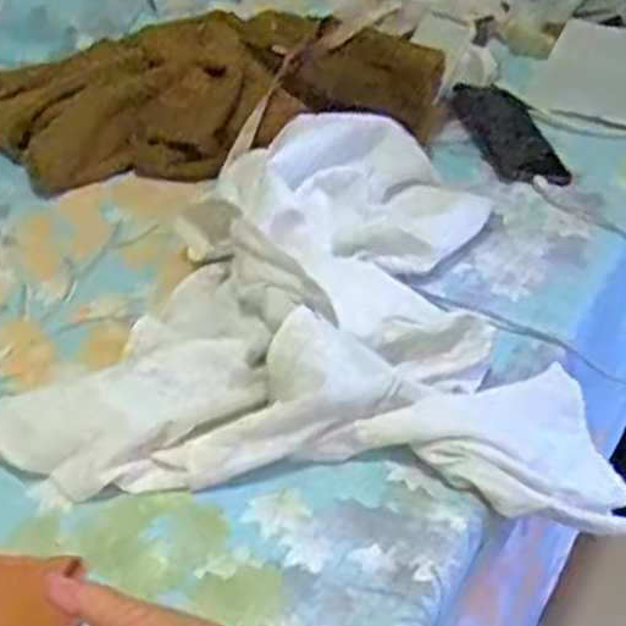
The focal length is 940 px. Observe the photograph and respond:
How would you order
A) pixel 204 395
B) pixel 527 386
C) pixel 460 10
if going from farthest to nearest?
pixel 460 10 > pixel 527 386 > pixel 204 395

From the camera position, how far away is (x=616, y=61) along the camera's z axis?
116.5cm

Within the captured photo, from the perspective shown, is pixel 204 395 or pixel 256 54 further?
pixel 256 54

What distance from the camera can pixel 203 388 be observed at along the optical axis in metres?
0.609

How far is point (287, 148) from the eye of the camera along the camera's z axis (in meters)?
0.783

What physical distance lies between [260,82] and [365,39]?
0.371ft

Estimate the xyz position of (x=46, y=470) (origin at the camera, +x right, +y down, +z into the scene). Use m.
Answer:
(-0.171, 0.101, 0.595)

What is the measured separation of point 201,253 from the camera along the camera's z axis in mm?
785

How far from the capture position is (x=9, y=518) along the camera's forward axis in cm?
58.2

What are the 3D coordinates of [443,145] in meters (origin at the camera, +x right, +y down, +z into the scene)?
(0.130, -0.166, 0.948)

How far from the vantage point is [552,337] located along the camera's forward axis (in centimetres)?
73.2

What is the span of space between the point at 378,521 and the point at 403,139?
1.257 ft

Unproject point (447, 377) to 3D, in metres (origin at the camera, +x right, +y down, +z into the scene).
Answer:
(0.093, 0.045, 0.659)

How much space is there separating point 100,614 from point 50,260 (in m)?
0.448

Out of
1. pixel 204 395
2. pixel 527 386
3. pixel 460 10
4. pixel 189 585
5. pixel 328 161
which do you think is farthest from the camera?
pixel 460 10

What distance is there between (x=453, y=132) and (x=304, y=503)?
50.8 centimetres

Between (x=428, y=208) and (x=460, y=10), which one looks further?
(x=460, y=10)

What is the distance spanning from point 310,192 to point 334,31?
0.256m

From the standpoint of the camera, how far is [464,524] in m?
0.585

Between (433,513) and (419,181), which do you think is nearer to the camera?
(433,513)

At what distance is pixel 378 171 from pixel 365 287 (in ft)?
0.522

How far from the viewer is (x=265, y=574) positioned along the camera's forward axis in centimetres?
54.3

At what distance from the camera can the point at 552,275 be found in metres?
0.825
